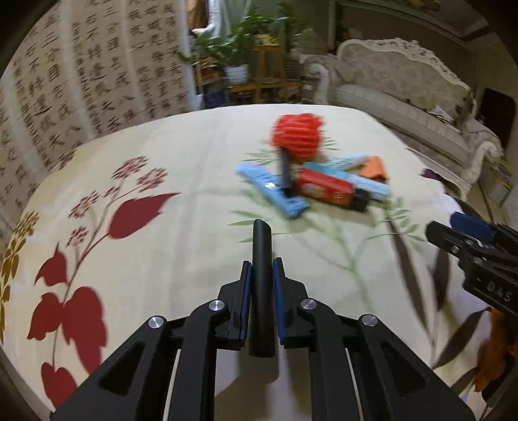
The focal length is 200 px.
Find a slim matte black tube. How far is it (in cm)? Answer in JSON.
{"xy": [261, 275], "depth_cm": 11.7}
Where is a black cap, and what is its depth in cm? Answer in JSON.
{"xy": [360, 200], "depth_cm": 15.6}
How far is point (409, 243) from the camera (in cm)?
14.4
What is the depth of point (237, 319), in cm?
7.3
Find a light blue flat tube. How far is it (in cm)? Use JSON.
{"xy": [268, 191], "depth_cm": 17.5}
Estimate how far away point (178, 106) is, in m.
0.92
